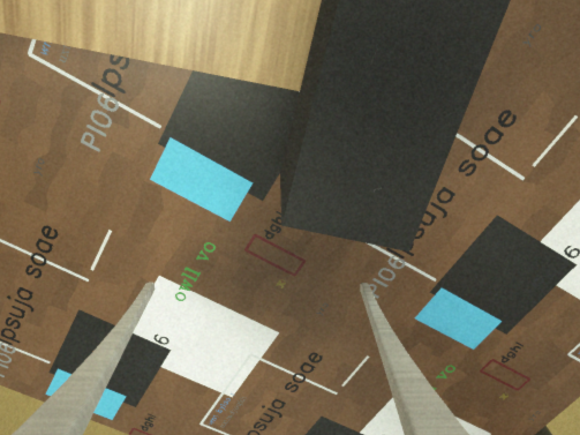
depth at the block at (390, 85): 0.122 m
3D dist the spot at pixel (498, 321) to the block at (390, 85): 0.165 m
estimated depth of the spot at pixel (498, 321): 0.229 m
